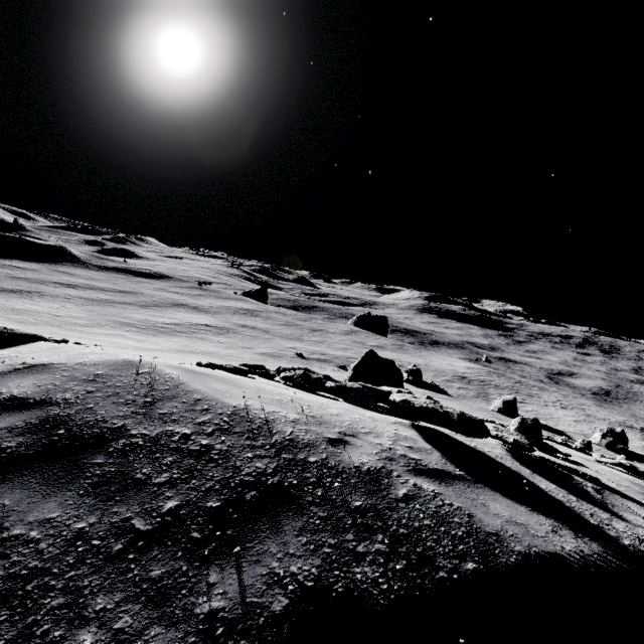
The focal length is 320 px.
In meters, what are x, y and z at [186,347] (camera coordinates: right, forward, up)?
(-15.33, 36.47, -2.91)

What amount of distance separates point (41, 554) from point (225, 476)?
4.74ft

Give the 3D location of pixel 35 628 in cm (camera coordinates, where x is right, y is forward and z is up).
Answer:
(-177, 199, -189)

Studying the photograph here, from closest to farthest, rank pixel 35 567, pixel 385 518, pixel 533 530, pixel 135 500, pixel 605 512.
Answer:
pixel 35 567, pixel 135 500, pixel 385 518, pixel 533 530, pixel 605 512

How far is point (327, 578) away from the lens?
8.36ft

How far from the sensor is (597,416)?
43.6 meters

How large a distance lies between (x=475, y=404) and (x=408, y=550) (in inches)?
1519

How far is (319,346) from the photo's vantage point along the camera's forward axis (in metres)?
58.5

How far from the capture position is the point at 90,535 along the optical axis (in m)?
2.56

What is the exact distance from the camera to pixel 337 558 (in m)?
2.71

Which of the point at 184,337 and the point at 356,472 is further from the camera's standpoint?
the point at 184,337

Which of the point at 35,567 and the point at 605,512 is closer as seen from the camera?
the point at 35,567

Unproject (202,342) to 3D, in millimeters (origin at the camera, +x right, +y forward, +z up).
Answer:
(-15646, 42250, -2707)

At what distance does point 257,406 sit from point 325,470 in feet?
5.14

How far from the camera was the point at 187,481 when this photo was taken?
3203 mm

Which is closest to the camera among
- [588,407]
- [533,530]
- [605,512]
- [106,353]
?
[533,530]

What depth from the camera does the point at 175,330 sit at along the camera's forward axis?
4678 cm

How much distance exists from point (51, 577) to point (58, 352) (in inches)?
174

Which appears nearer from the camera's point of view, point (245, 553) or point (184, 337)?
point (245, 553)

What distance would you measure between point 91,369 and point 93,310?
183 ft

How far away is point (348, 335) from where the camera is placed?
7969cm

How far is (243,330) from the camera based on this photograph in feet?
193

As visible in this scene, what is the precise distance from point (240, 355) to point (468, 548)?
37.0m
